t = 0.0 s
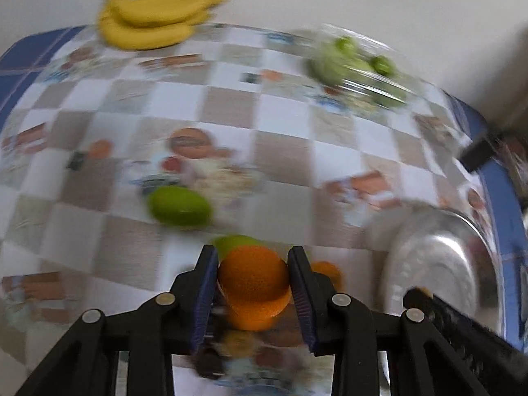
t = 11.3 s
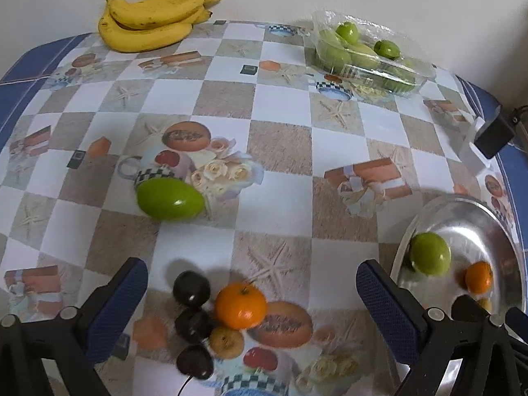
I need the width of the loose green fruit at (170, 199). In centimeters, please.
Approximately 3.6 cm.

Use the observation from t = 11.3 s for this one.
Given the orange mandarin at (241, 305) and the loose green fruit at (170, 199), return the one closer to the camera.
Closer: the orange mandarin

